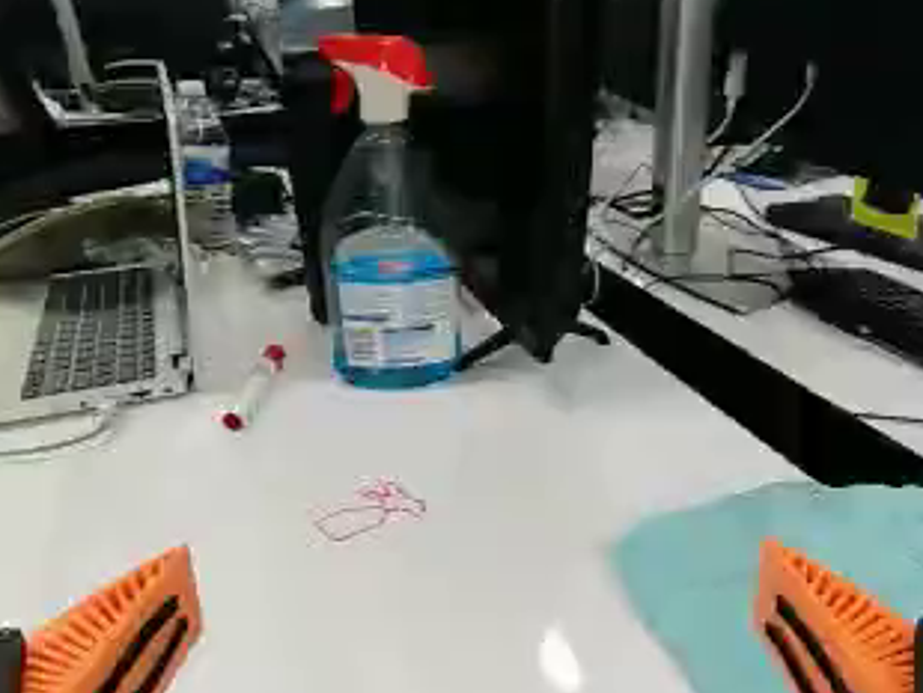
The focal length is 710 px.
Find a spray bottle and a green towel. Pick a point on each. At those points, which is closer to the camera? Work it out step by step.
Spray bottle: at (385, 269), depth ≈ 55.4 cm
Green towel: at (903, 545), depth ≈ 41.6 cm
Comparison: 41.6 < 55.4
Closer to the camera: green towel
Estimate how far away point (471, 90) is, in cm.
56.7
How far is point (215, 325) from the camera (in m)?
0.714
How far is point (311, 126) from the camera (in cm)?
59.0
